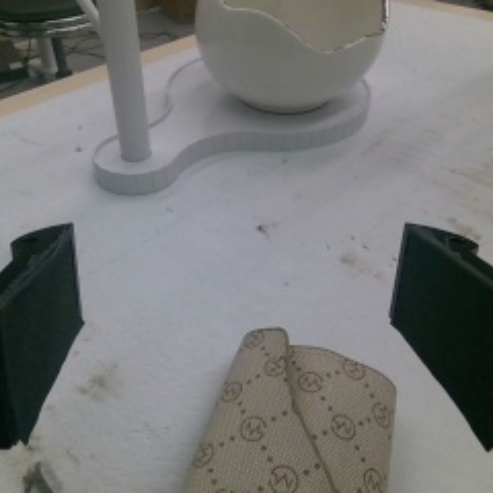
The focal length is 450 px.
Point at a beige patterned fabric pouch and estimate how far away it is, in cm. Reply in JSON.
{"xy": [298, 432], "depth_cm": 13.9}
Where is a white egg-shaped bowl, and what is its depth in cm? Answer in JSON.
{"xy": [288, 50], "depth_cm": 27.7}
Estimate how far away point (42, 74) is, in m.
1.888
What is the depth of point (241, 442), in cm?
14.1
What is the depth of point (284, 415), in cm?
14.4
